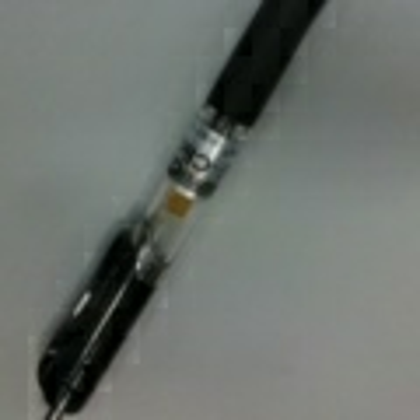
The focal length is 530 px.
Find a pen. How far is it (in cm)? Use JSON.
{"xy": [75, 358], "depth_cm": 13.4}
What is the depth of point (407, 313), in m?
0.140
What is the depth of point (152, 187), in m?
0.128
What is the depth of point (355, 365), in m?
0.146
